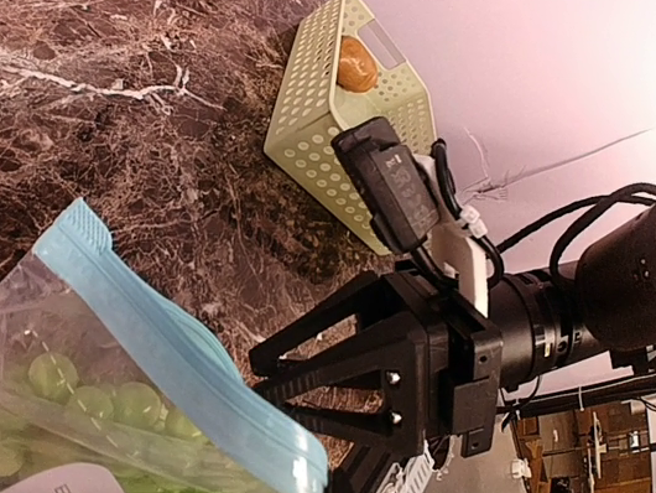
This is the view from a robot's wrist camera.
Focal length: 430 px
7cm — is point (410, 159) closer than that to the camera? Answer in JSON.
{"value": false}
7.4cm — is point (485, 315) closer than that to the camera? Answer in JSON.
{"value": false}
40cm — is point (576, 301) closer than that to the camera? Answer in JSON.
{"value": true}
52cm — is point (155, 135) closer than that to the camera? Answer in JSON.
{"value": true}
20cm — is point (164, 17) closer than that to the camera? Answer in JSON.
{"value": false}
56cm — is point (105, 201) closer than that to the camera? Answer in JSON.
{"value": true}
